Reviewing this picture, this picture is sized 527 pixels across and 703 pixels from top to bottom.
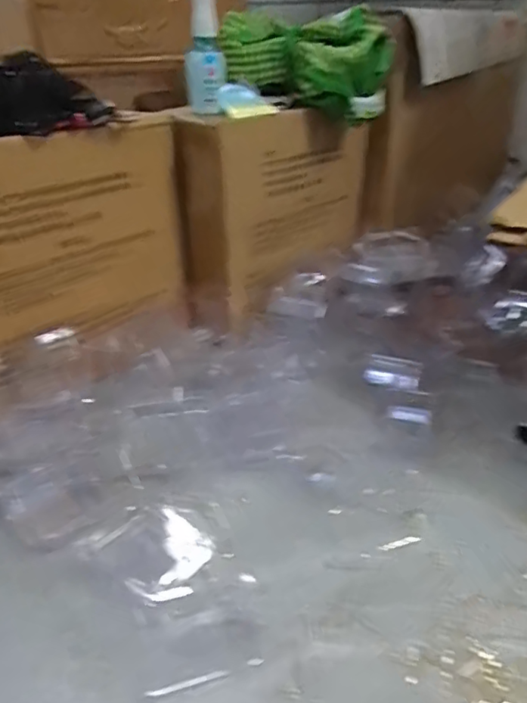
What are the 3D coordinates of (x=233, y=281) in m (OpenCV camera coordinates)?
(-0.038, -0.088, 0.689)

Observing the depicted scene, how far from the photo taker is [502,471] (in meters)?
0.52

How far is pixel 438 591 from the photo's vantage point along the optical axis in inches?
15.83

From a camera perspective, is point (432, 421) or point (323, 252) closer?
point (432, 421)

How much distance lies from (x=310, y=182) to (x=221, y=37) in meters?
0.21

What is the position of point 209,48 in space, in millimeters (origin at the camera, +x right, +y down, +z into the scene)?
(-59, -330, 601)

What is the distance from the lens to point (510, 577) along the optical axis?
41.4 centimetres

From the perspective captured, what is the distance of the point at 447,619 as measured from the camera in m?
0.38

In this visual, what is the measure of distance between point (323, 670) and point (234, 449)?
0.21 meters

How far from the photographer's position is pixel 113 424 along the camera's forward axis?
52.8 cm

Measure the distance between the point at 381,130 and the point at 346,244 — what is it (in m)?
0.16

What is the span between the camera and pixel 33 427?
533 mm

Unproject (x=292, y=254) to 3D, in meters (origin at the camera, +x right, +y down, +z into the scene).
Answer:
(0.038, -0.124, 0.703)

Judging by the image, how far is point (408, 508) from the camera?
1.555 ft

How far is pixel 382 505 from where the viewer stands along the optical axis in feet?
1.56

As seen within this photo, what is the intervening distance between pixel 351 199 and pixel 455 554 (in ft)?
1.65

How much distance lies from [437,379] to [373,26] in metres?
0.40

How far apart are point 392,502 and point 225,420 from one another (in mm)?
174

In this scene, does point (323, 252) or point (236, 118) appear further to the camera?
point (323, 252)

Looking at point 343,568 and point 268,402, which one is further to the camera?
point 268,402

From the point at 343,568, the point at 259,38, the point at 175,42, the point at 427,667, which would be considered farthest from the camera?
the point at 175,42

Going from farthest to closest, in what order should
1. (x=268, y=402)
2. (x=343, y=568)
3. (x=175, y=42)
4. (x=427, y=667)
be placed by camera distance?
(x=175, y=42)
(x=268, y=402)
(x=343, y=568)
(x=427, y=667)

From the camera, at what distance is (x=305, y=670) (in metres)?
0.35
